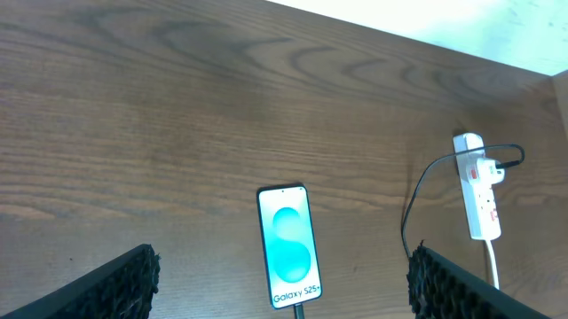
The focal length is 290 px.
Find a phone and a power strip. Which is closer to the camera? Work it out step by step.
Phone: at (288, 239), depth ≈ 40.0 cm
Power strip: at (484, 225), depth ≈ 53.1 cm
Compare the depths: 40.0 < 53.1
Answer: phone
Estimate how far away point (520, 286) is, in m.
0.570
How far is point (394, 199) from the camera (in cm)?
49.6
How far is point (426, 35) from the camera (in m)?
0.601
